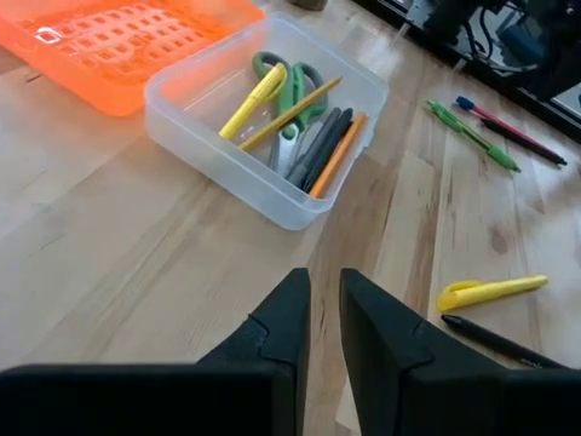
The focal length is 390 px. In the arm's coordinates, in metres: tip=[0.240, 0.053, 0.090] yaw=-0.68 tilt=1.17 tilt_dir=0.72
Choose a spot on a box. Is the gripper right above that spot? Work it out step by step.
Box: at (265, 121)
Where the gripper would land: (232, 409)
Gap right in the image ≈ -0.004 m
Gap up in the image ≈ 0.213 m
Image right, in the arm's axes = (cos(yaw), sin(yaw)) = (cos(-0.68), sin(-0.68)) = (0.778, -0.629)
Image up, in the arm's axes = (-sin(yaw), cos(yaw)) = (0.629, 0.778)
Move = gap right · image right + gap up · image up = -0.004 · (0.778, -0.629) + 0.213 · (0.629, 0.778) = (0.131, 0.168) m
Target = tip + move = (0.240, 0.053) + (0.131, 0.168) = (0.371, 0.221) m
Distance to move = √(0.131² + 0.168²) = 0.213 m
Lined up (within 0.02 m)? 0.213 ≥ 0.02, so no
